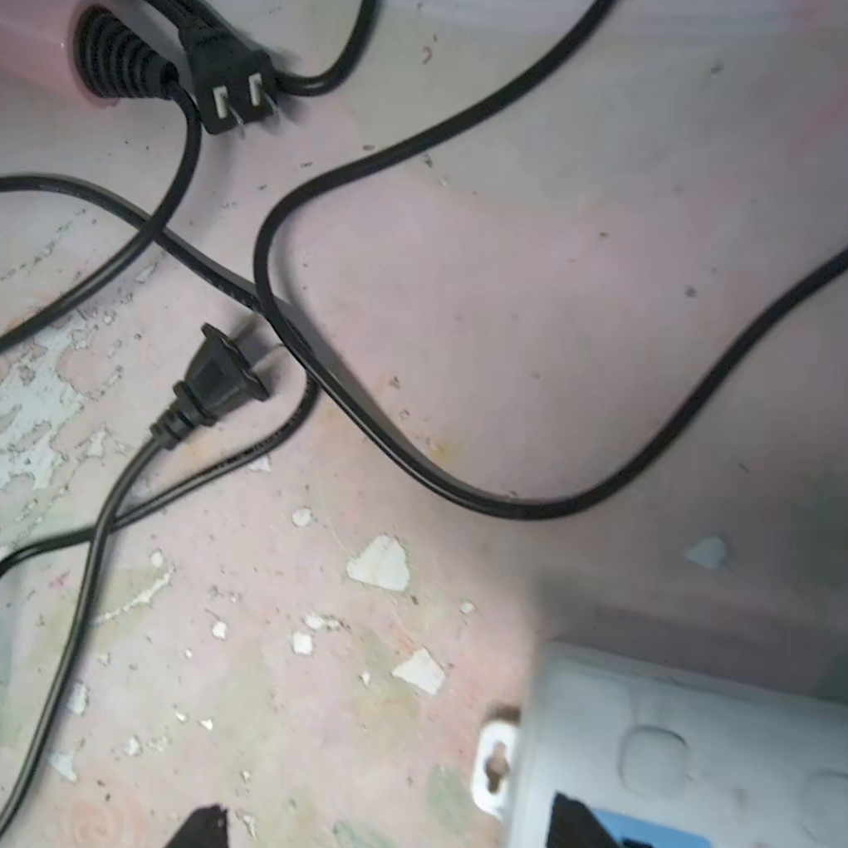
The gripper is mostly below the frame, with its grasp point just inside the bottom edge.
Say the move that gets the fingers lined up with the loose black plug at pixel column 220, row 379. left 0.052 m / up 0.039 m
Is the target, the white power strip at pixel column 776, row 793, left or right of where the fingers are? right
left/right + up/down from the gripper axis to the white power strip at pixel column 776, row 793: right 0.098 m / down 0.031 m
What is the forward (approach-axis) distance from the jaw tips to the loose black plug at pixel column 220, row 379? 0.123 m
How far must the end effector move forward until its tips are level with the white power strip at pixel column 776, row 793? 0.031 m
